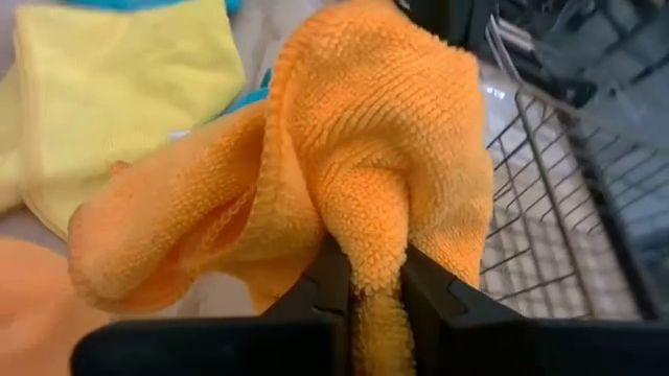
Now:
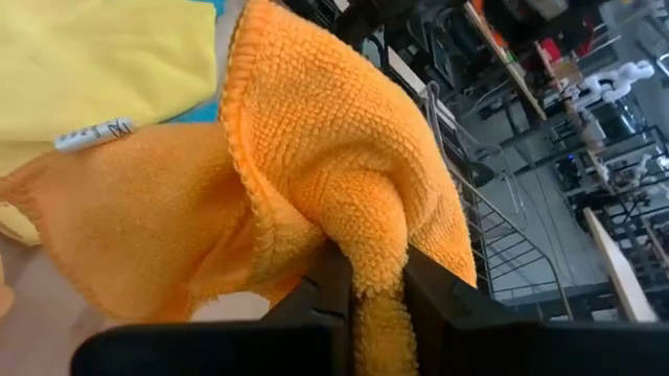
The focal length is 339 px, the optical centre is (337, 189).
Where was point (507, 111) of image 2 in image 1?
[606, 10]
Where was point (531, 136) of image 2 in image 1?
[646, 31]
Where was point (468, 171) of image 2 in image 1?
[561, 92]
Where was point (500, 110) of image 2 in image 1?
[595, 12]
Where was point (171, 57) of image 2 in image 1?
[197, 61]
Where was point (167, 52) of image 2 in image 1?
[192, 58]
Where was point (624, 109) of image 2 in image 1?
out of view
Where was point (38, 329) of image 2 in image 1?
hidden
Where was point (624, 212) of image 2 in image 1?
out of view
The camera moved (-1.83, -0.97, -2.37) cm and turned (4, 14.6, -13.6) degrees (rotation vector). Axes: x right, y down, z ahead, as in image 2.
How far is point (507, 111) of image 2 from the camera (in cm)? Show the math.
In image 1: (606, 10)
Lens distortion: small
Corrected for the turn = (606, 10) rotated by (-4, -14.6, 13.6) degrees = (507, 110)
Disparity in y = 110 − 111 = -1 px, too small to triangulate
Depth ≈ 382.0 cm
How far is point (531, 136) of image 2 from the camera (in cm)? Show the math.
In image 1: (646, 31)
Lens distortion: small
Corrected for the turn = (646, 31) rotated by (-4, -14.6, 13.6) degrees = (531, 136)
Disparity in x = 531 − 531 = 0 px, too small to triangulate
Depth ≈ 347.6 cm
